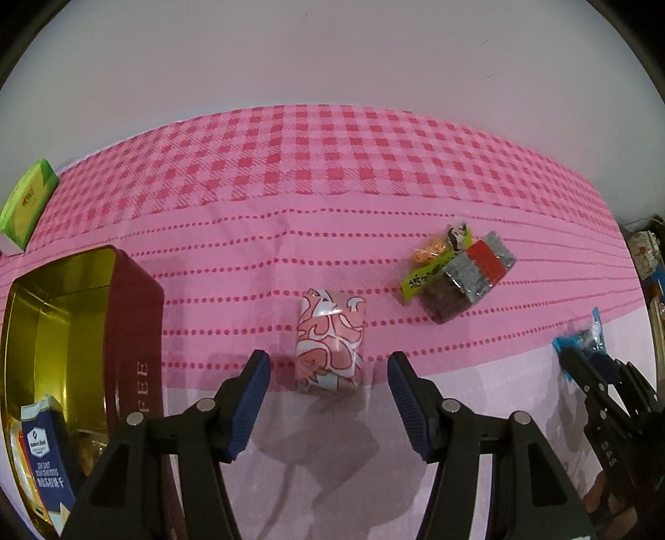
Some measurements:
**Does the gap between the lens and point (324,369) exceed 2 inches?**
yes

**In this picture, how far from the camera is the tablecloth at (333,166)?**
roughly 0.196 meters

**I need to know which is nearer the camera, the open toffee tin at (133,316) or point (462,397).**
the open toffee tin at (133,316)

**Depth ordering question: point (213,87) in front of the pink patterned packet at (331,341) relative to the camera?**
no

